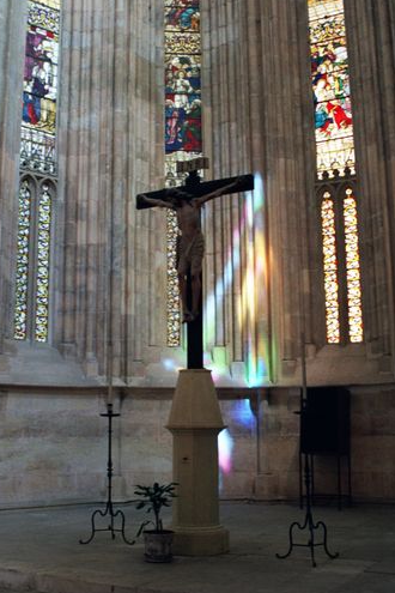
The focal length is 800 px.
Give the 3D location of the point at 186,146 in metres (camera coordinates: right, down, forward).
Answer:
(-0.22, -2.92, 15.51)

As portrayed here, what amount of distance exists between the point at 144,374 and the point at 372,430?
3.96 metres

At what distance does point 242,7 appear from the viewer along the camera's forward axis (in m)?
15.4

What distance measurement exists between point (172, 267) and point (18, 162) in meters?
3.49

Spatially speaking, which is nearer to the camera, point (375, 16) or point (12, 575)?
point (12, 575)

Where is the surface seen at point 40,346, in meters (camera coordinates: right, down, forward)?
(-2.70, 0.86, 13.76)

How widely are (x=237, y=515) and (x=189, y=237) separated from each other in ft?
15.5

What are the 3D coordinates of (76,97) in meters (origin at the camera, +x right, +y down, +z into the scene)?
(-2.27, -3.71, 14.71)

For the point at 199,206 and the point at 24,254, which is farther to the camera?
the point at 24,254

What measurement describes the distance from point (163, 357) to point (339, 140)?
5146 mm

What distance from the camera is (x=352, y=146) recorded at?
14.7 m

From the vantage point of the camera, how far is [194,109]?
15.7m

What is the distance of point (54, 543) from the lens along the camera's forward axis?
876 centimetres

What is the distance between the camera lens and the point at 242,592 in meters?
6.06

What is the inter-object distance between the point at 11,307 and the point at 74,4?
20.2ft

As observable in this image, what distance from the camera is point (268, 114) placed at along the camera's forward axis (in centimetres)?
1491

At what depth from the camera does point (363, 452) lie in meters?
13.5

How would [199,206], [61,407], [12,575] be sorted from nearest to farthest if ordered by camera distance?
1. [12,575]
2. [199,206]
3. [61,407]

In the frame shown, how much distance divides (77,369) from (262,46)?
276 inches

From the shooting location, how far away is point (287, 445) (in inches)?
552

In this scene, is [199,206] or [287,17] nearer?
[199,206]

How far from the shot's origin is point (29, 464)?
42.1 feet

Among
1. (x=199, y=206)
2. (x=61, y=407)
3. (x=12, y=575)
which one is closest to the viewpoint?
(x=12, y=575)
